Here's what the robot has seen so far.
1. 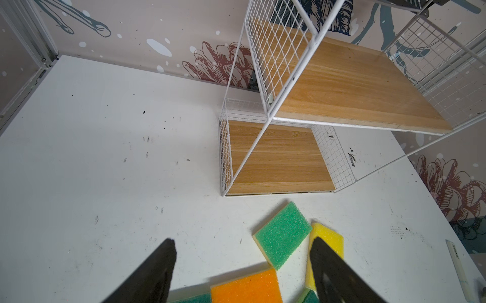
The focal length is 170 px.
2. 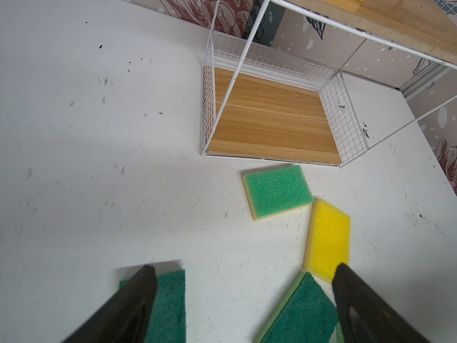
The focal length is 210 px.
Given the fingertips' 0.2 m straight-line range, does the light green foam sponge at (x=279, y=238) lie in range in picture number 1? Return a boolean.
false

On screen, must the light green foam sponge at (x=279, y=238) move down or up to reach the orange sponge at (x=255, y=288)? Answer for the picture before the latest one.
down

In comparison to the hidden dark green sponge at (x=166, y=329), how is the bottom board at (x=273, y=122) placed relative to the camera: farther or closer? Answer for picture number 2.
farther

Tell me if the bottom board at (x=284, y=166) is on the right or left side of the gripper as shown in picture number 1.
right

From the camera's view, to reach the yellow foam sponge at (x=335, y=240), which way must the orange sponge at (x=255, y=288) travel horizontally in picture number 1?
right

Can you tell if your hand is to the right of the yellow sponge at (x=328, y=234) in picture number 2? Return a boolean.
false

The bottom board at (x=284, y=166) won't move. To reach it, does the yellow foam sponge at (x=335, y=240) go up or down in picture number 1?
up

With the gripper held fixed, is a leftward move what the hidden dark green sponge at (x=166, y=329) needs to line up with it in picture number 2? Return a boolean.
false

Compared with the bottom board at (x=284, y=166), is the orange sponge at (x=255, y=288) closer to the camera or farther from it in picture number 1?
closer

